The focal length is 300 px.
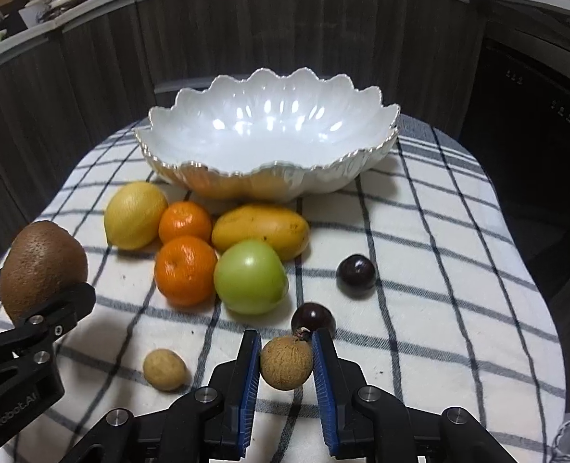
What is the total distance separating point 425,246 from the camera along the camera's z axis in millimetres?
239

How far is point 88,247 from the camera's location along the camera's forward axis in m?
0.25

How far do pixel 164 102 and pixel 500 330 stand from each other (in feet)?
3.45

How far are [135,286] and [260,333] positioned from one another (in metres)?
0.11

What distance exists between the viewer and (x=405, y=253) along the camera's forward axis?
9.24 inches

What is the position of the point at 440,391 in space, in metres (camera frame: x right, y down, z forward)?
(0.100, 0.099, 0.149)

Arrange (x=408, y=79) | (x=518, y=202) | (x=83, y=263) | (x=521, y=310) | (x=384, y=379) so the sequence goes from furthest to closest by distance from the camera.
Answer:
(x=408, y=79) > (x=518, y=202) > (x=521, y=310) > (x=384, y=379) > (x=83, y=263)

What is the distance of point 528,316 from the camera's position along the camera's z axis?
0.18 m

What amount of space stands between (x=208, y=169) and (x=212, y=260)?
0.07 m

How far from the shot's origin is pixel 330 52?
71.8 centimetres

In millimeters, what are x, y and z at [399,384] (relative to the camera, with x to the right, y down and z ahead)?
(71, 93, 156)

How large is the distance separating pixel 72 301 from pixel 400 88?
2.950 ft

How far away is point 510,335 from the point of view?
0.17m

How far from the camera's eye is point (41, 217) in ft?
0.96

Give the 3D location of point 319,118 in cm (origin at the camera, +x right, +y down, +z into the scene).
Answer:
(4.6, -15.4, 38.4)

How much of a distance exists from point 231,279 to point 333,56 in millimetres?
781

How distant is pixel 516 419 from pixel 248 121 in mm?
443

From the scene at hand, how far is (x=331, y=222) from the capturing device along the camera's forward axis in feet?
0.87

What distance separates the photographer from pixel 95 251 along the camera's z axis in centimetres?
24.6

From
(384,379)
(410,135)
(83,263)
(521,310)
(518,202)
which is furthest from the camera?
(518,202)

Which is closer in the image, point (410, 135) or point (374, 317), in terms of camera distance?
point (374, 317)

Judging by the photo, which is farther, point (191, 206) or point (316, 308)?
point (191, 206)

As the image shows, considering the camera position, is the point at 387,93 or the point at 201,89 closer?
the point at 387,93
